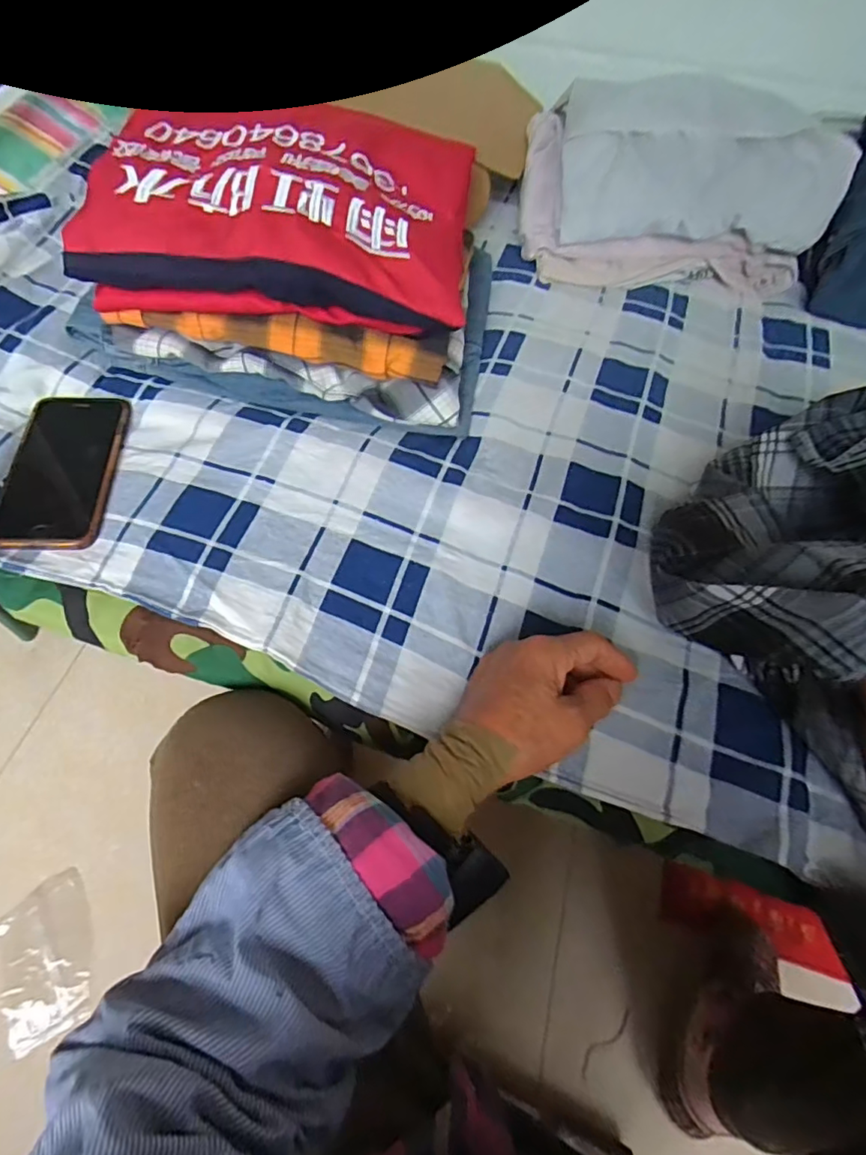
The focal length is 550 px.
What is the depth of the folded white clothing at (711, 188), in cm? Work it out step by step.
Edges: (523, 173), (844, 194)
Physical size ≈ 36.2 cm
Size in the image = √((844 - 523)² + (194 - 173)²) = 322 px
Distance from the camera = focal length × physical size / size in the image = 550 × 36.2 / 322 = 61.8 cm
